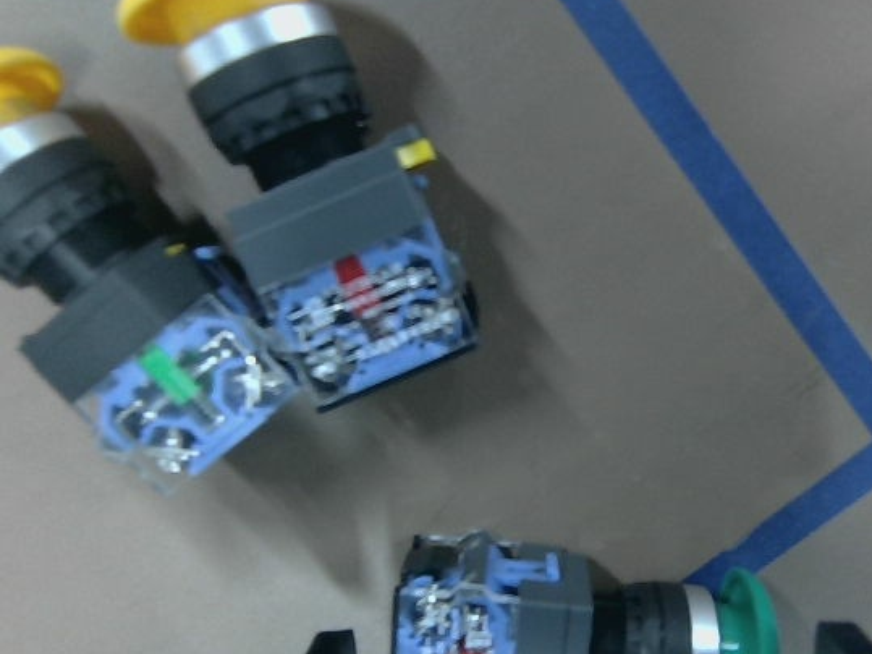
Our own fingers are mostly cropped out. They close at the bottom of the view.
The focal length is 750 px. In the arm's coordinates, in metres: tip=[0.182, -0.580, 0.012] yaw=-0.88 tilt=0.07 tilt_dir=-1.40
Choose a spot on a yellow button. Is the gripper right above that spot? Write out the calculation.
Yellow button: at (29, 78)
Going straight down, the gripper lands at: (580, 643)
Gap right in the picture ≈ -0.098 m
Gap up in the picture ≈ 0.115 m
Picture right, in the arm's axes = (cos(yaw), sin(yaw)) = (cos(-0.88), sin(-0.88)) = (0.637, -0.771)
Picture up, in the arm's axes = (-sin(yaw), cos(yaw)) = (0.771, 0.637)
Move = gap right × picture right + gap up × picture up = -0.098 × (0.637, -0.771) + 0.115 × (0.771, 0.637) = (0.026, 0.149) m
Goal = tip + move = (0.182, -0.580) + (0.026, 0.149) = (0.208, -0.431) m
Length of the move = √(0.026² + 0.149²) = 0.151 m
Lined up (within 0.02 m)? 0.151 ≥ 0.02, so no
